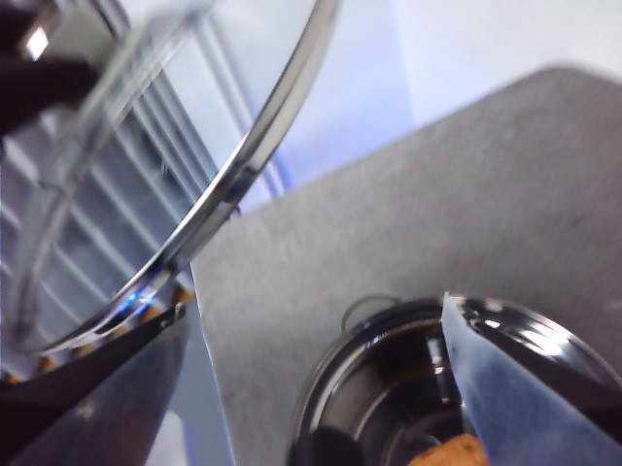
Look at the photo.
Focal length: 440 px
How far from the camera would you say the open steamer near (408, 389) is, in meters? 0.419 meters
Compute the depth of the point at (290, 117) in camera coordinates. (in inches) 7.7 inches
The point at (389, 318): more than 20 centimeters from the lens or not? yep
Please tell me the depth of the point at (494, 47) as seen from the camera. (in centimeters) 101.0 centimeters
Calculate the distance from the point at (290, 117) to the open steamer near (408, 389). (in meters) 0.318 meters
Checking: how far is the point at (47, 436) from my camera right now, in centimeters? 7.0 centimeters
